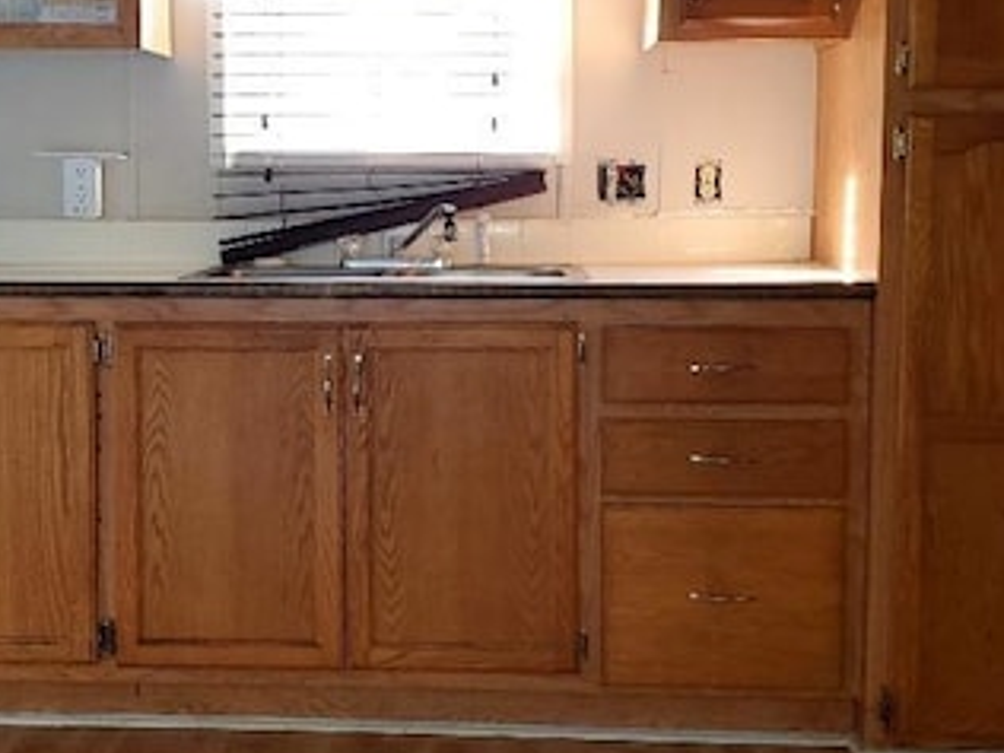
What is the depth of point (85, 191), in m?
3.352
